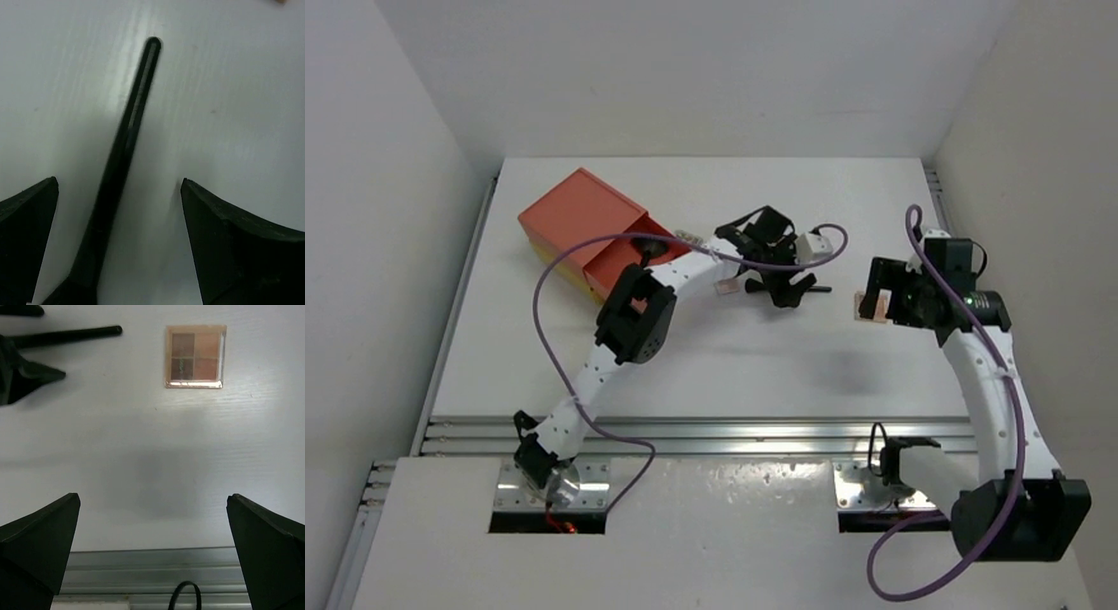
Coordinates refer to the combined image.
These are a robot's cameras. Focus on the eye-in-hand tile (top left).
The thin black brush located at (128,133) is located 0.031 m from the end effector's fingertips.
